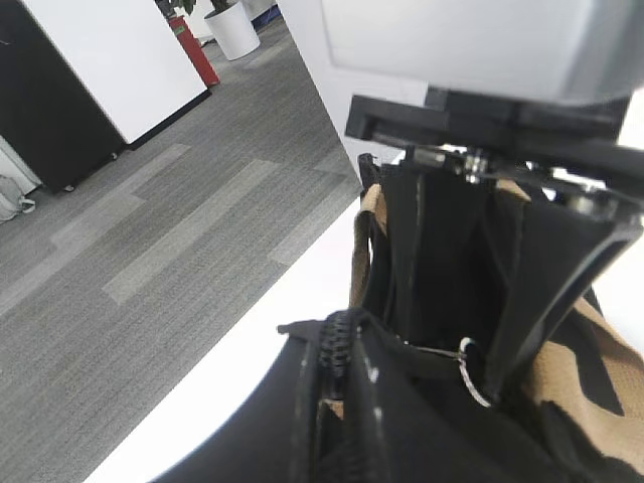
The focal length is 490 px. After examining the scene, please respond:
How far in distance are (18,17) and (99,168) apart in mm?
973

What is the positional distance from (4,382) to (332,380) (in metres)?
2.160

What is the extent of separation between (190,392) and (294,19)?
1050 millimetres

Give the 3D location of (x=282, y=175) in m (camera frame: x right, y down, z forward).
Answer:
(-0.185, -0.224, 2.138)

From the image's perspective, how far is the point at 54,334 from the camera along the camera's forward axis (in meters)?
1.936

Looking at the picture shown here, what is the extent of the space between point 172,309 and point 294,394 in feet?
5.711

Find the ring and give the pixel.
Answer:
(470, 370)

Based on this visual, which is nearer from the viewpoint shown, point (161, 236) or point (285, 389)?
point (285, 389)

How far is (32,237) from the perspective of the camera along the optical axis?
2.865 meters

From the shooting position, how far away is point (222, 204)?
2.163m

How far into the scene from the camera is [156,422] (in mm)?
462

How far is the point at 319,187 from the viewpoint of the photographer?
1.924 m

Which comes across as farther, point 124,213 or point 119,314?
point 124,213

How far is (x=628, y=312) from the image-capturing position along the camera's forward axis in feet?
1.100

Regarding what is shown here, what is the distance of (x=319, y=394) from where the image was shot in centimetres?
8.9

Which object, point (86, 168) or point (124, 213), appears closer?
point (124, 213)

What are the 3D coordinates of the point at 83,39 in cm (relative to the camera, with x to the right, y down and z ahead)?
(-147.9, -114.6, 304.9)

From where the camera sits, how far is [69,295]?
2139 mm
